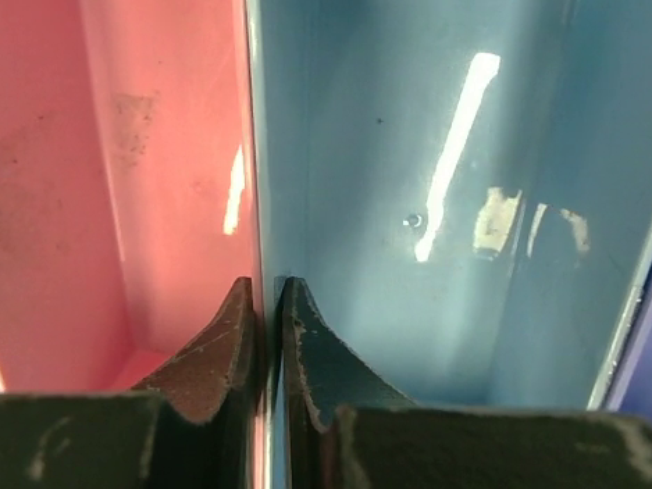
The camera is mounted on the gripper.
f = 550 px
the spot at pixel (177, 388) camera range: 7.6 cm
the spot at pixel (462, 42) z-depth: 15.5 cm
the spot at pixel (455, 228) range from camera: 18.2 cm
